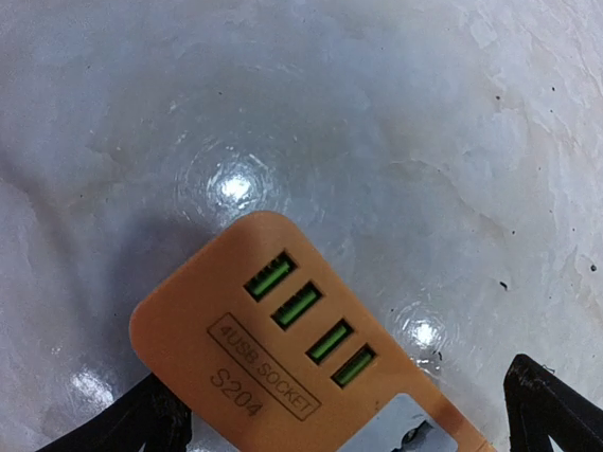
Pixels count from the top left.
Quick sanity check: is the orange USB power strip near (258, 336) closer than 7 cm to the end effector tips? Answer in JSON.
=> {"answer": true}
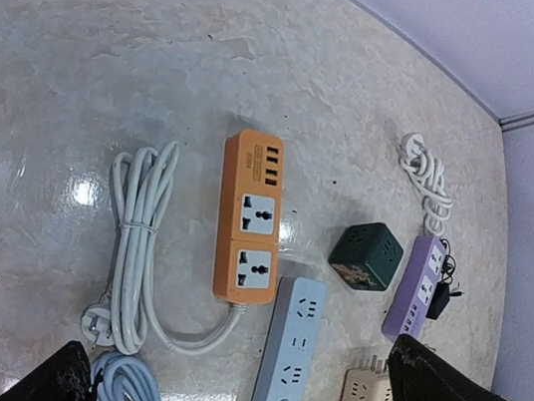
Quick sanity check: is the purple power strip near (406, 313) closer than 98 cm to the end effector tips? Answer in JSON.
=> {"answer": true}
